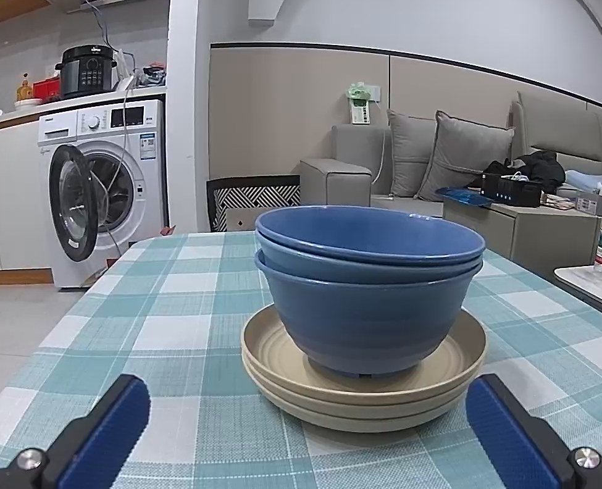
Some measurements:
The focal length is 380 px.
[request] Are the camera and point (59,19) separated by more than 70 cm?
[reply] Yes.
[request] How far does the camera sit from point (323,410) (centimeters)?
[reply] It's roughly 20.7 cm from the lens.
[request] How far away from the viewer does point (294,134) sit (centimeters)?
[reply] It's roughly 200.2 cm from the lens.
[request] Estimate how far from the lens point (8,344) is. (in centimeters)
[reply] 102.7 cm from the camera.
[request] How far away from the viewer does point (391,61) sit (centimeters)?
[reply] Approximately 195.1 cm.
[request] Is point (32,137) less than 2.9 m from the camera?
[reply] Yes.
